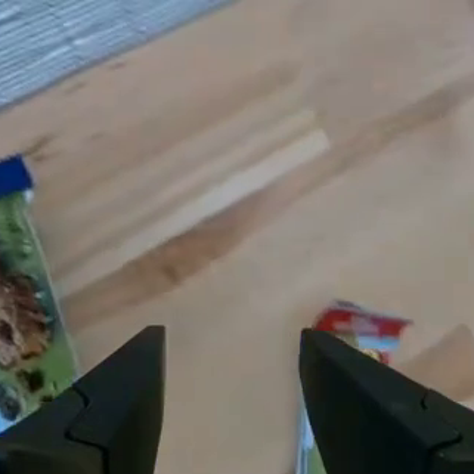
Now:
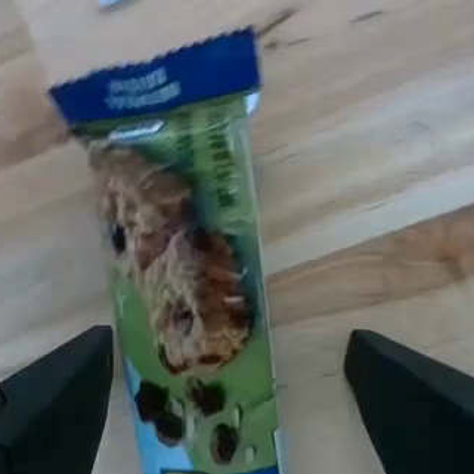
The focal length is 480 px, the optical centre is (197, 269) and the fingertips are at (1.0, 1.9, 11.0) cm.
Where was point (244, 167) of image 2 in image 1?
[31, 235]
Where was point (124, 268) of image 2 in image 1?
out of view
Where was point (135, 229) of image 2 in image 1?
out of view
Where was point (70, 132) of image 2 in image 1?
out of view
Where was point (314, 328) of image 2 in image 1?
[95, 326]
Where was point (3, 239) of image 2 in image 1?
out of view
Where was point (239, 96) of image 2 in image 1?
[20, 193]
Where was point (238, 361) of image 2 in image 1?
[48, 353]
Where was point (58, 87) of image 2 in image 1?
out of view
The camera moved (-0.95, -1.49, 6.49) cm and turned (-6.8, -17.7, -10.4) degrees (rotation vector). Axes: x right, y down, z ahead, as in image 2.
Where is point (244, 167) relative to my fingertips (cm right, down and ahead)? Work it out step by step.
In image 1: (31, 235)
Lens distortion: small
Corrected for the turn = (31, 235) rotated by (6.8, 17.7, 10.4) degrees = (197, 165)
Disparity in x = 197 - 244 = -47 px
Pixels from centre = 197 - 197 = 0 px
Depth = (focal length * move right - pixels from centre * move ahead) / disparity = (480 * (-0.95) - 0 * 6.49) / (-47) = (-456 - 0) / (-47) = -456 / (-47) = 9.7 cm
Right of the camera = (x - centre x) * depth / focal length = (244 - 197) * 9.7 / 480 = 0.9 cm
Down from the camera = (y - centre y) * depth / focal length = (167 - 269) * 9.7 / 480 = -2.1 cm
From the fingertips = (right, down, depth) - fingertips = (0.9, -2.1, 9.7) - (1.0, 1.9, 11.0) = (-0.1, -4.0, -1.3) cm
Between the fingers? no
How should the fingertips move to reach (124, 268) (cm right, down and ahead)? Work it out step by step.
In image 1: out of view, so can't triangulate
Estimated depth ~ 9.4 cm
Right of the camera = (x - centre x) * depth / focal length = (124 - 197) * 9.4 / 480 = -1.4 cm
Down from the camera = (y - centre y) * depth / focal length = (268 - 269) * 9.4 / 480 = 0.0 cm
From the fingertips = (right, down, depth) - fingertips = (-1.4, 0.0, 9.4) - (1.0, 1.9, 11.0) = (-2.4, -1.9, -1.6) cm
Between the fingers? no
